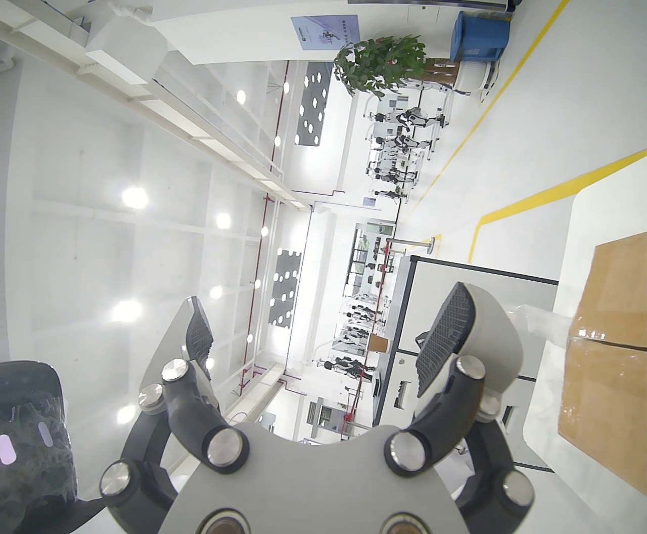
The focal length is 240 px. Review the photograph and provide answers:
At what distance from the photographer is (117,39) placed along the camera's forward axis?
2627 millimetres

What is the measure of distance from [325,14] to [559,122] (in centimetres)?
255.1

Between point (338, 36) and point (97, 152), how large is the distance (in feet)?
12.29

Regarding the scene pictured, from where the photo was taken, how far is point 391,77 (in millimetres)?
2742

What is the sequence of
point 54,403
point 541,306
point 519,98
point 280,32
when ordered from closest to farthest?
point 54,403 → point 541,306 → point 519,98 → point 280,32

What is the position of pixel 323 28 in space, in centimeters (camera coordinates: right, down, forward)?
(7.9, -278.4, 264.5)

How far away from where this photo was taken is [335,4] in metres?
2.33

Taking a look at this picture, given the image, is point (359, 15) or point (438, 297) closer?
point (438, 297)

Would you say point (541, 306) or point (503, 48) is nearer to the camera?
point (541, 306)

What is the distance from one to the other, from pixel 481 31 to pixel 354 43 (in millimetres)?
1432

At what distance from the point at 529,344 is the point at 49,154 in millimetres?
5067

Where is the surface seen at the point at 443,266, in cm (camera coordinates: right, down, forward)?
(44.1, -0.9, 85.7)

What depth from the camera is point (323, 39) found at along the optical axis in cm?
281.5

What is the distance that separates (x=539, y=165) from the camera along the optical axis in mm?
1626

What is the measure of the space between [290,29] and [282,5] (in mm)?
313

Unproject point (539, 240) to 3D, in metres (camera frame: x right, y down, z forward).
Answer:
(1.412, -0.186, 1.498)

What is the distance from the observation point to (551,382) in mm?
500

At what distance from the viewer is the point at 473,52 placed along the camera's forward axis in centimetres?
262.8

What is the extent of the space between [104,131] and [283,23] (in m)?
3.06

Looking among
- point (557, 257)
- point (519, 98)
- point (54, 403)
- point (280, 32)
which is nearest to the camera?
point (54, 403)

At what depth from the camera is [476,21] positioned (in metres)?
2.45

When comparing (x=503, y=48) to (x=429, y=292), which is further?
(x=503, y=48)

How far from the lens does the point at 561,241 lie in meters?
1.30
